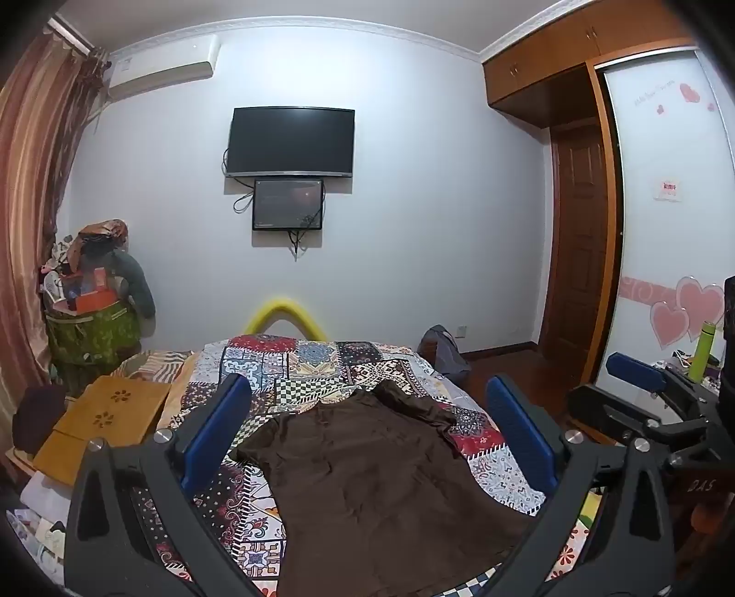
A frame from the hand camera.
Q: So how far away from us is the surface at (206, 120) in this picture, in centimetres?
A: Around 126 cm.
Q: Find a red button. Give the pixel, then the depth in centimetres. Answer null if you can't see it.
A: null
